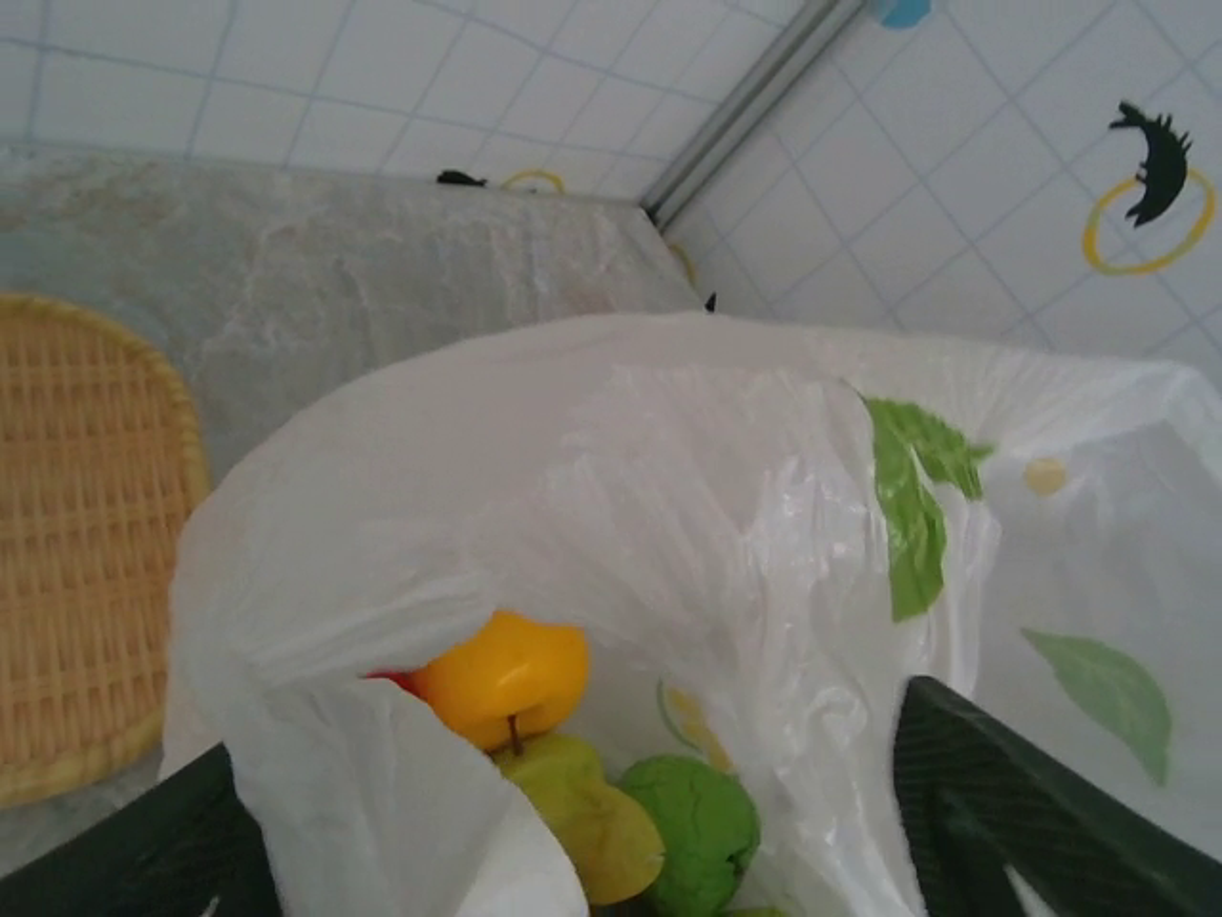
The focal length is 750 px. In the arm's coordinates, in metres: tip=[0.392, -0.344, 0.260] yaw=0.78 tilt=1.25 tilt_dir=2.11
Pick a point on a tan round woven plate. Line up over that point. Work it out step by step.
Tan round woven plate: at (104, 472)
Going straight down, the gripper lands: below the picture
Error right in the picture ≈ -0.086 m
Error up in the picture ≈ 0.150 m
Picture right, in the arm's axes = (cos(yaw), sin(yaw)) = (cos(0.78), sin(0.78)) = (0.711, 0.703)
Picture up, in the arm's axes = (-sin(yaw), cos(yaw)) = (-0.703, 0.711)
Move = error right · picture right + error up · picture up = -0.086 · (0.711, 0.703) + 0.150 · (-0.703, 0.711) = (-0.167, 0.046) m
New position = tip + move = (0.392, -0.344) + (-0.167, 0.046) = (0.225, -0.298) m
Length of the move = √((-0.167)² + 0.046²) = 0.173 m
Already lined up (within 0.02 m)? 0.173 ≥ 0.02, so no
